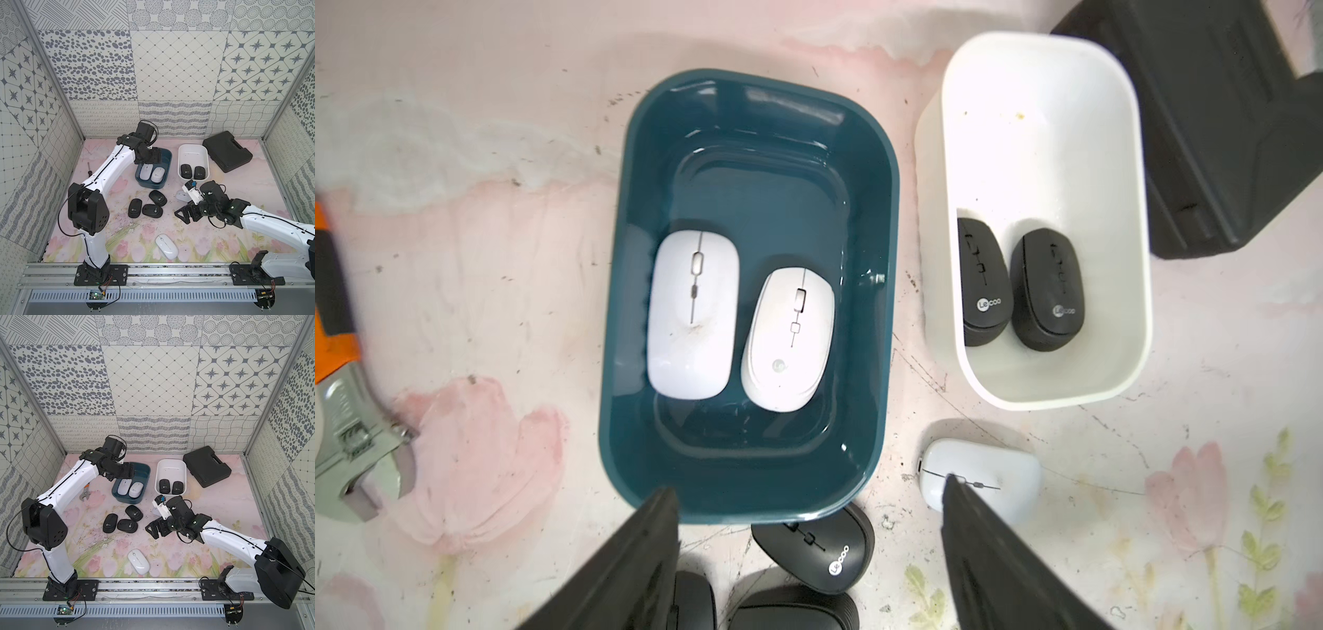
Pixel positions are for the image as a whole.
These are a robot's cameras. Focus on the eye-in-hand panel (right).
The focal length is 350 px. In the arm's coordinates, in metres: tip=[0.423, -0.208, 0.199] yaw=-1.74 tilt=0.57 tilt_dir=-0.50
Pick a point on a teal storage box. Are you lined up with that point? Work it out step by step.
Teal storage box: pixel (621, 273)
Where the gripper would land: (766, 401)
Gap right in the image ≈ -0.083 m
Gap up in the image ≈ 0.076 m
Image right, in the arm's axes = (cos(yaw), sin(yaw)) = (cos(-1.74), sin(-1.74)) = (-0.168, -0.986)
Image up, in the arm's axes = (-sin(yaw), cos(yaw)) = (0.986, -0.168)
Move = gap right * image right + gap up * image up = -0.083 * (-0.168, -0.986) + 0.076 * (0.986, -0.168) = (0.089, 0.069) m
New position = tip + move = (0.423, -0.208) + (0.089, 0.069) = (0.512, -0.139) m
Length of the move = sqrt(0.089^2 + 0.069^2) = 0.113 m
Lined up (within 0.02 m)? 0.113 >= 0.02, so no
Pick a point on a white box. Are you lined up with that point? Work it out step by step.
White box: pixel (1040, 109)
Where the gripper would land: (766, 401)
Gap right in the image ≈ 0.241 m
Gap up in the image ≈ 0.227 m
Image right, in the arm's axes = (cos(yaw), sin(yaw)) = (cos(-1.74), sin(-1.74)) = (-0.168, -0.986)
Image up, in the arm's axes = (-sin(yaw), cos(yaw)) = (0.986, -0.168)
Move = gap right * image right + gap up * image up = 0.241 * (-0.168, -0.986) + 0.227 * (0.986, -0.168) = (0.183, -0.276) m
New position = tip + move = (0.423, -0.208) + (0.183, -0.276) = (0.606, -0.484) m
Length of the move = sqrt(0.183^2 + (-0.276)^2) = 0.331 m
Lined up (within 0.02 m)? 0.331 >= 0.02, so no
